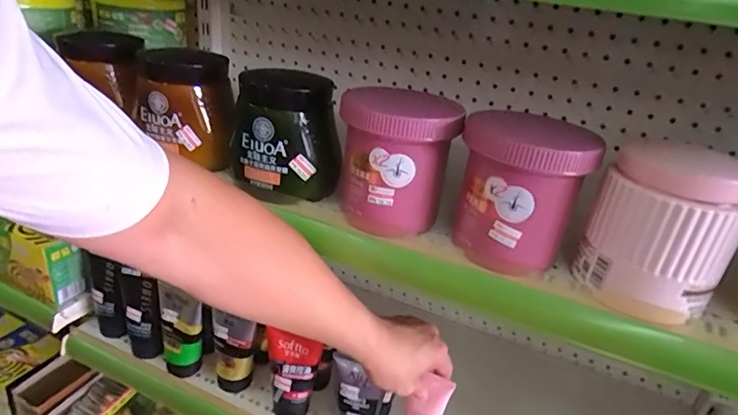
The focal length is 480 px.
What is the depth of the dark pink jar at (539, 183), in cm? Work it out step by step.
Opposite edges: (524, 112), (524, 275)
Actual size ≈ 14.1 cm
Size in the image = 275 - 112 = 163 px
Depth = focal length × actual size / size in the image = 480 × 14.1 / 163 = 41.5 cm
